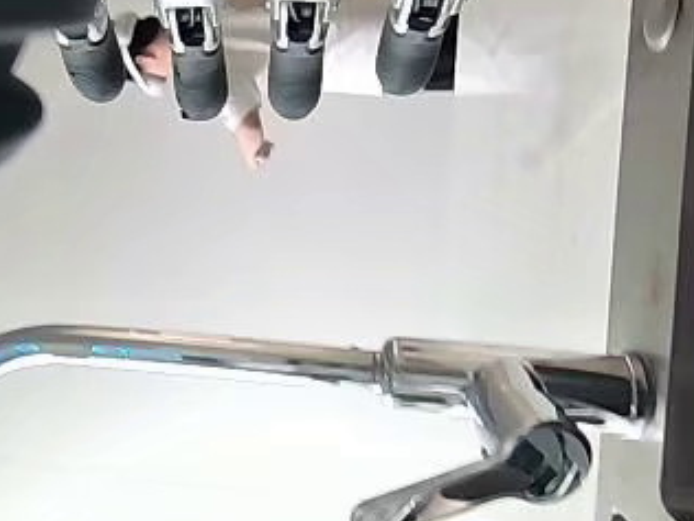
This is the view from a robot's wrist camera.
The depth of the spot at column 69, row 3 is 6.1 cm.
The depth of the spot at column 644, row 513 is 38.9 cm.
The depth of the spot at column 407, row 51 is 18.6 cm.
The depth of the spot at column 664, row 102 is 37.4 cm.
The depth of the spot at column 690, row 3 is 34.7 cm.
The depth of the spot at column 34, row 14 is 5.8 cm.
